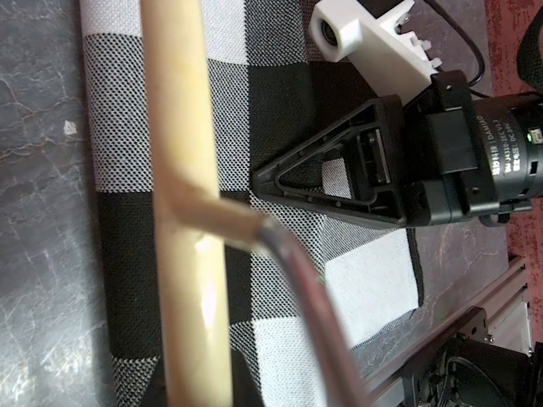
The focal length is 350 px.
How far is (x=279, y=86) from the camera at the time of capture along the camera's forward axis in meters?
0.24

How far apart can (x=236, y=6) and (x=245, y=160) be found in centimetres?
9.4

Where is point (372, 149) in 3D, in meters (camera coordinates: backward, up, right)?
(-0.214, 0.030, 0.054)

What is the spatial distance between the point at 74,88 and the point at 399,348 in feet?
1.21

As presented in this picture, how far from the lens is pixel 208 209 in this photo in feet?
0.21

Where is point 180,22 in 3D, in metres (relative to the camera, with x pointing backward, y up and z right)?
(-0.065, 0.033, -0.018)

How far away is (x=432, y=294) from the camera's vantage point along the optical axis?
450 millimetres

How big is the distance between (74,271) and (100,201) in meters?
0.04

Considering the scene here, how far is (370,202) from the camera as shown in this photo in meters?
0.21

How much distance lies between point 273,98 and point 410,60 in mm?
81

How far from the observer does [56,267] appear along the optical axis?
159mm

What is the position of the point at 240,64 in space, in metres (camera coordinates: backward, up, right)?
(-0.220, 0.083, -0.020)

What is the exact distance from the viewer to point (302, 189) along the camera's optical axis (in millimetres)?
213

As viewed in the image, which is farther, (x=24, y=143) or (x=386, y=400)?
(x=386, y=400)

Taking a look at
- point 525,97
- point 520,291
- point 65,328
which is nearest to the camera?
point 65,328

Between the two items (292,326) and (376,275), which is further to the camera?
(376,275)

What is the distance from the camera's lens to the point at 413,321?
416 millimetres

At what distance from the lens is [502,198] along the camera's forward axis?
21.4cm

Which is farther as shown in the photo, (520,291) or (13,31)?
(520,291)

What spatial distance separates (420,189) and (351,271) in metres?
0.15

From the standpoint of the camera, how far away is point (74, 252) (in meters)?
0.17

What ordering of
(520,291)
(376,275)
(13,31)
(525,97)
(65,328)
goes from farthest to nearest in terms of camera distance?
(520,291), (376,275), (525,97), (65,328), (13,31)

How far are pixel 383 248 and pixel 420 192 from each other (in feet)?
0.58
